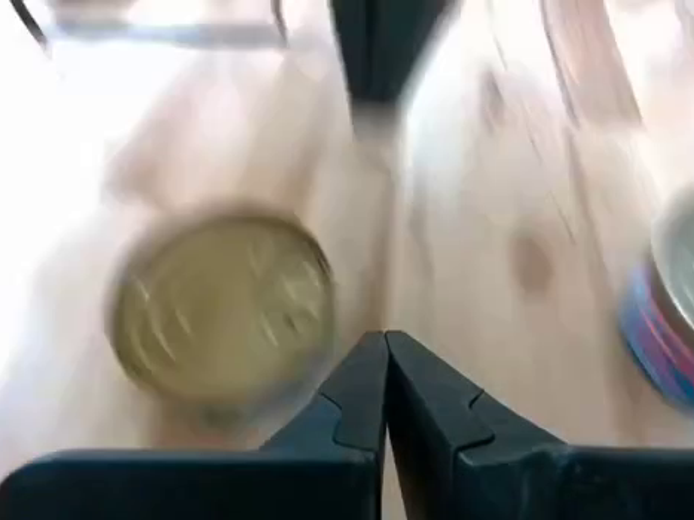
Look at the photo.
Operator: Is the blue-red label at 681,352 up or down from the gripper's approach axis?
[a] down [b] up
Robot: [a]
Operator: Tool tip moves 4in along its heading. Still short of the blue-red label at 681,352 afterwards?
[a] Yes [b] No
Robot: [b]
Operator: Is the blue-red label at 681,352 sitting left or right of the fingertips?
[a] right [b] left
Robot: [a]
